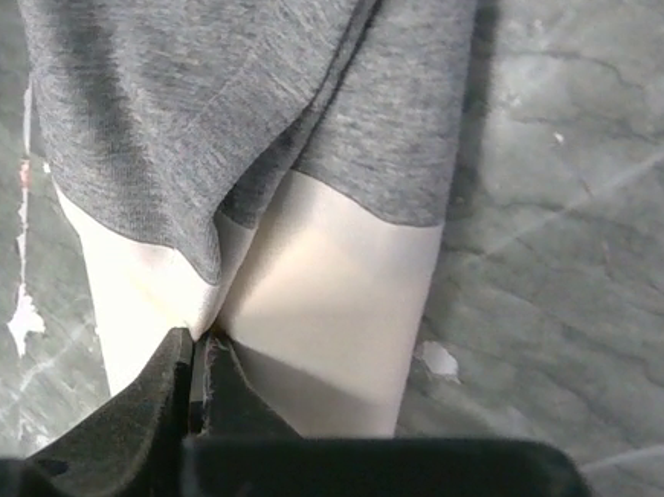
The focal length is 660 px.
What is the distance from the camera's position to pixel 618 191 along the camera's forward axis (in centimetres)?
9.5

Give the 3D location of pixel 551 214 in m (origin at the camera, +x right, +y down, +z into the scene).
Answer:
(0.031, -0.005, 0.102)

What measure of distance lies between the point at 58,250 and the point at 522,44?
0.138m

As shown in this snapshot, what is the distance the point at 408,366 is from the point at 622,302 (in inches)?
1.55

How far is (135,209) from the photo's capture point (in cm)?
13.1

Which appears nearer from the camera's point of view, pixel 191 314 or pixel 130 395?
pixel 130 395

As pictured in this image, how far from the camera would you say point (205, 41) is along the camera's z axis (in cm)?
11.4

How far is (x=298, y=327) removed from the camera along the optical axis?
0.127 metres

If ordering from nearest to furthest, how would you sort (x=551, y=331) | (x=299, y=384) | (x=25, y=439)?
(x=551, y=331) < (x=299, y=384) < (x=25, y=439)

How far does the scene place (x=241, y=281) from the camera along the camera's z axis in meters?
0.130

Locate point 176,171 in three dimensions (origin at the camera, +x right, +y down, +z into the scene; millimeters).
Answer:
(-29, -14, 122)

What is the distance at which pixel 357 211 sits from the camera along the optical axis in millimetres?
112

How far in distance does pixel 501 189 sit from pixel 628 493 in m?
0.054

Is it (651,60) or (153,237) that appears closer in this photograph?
(651,60)

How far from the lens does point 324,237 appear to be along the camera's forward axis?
11.7cm

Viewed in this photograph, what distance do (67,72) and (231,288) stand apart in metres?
0.054

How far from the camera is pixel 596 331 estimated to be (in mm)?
105

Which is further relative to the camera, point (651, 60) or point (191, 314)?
point (191, 314)

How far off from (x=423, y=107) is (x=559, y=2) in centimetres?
2.1

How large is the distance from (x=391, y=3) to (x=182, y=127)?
0.143 ft

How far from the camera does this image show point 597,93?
0.301 feet

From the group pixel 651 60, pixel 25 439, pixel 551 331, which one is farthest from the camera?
pixel 25 439

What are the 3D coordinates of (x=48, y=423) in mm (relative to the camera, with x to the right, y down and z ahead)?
(-107, 66, 236)
